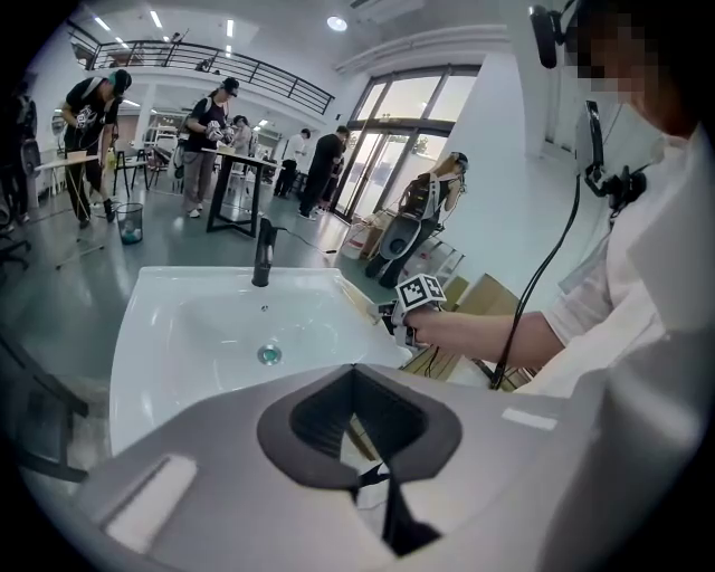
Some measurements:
Pixel (465,363) and pixel (340,222): which one is nearer to the camera?
A: pixel (465,363)
B: pixel (340,222)
-> A
Between pixel (465,363) and pixel (369,339), how far is it?
A: 1.91m
B: 3.93m
C: 0.93m
D: 0.45m
-> A
Is pixel (375,145) further away from the camera than pixel (342,253)?
A: No
B: Yes
-> B
